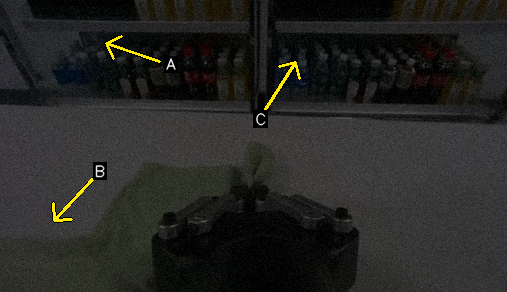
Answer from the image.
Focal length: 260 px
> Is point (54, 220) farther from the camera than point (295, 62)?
no
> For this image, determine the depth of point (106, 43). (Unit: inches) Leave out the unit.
46.2
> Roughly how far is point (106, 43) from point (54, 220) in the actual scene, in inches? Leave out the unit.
48.3
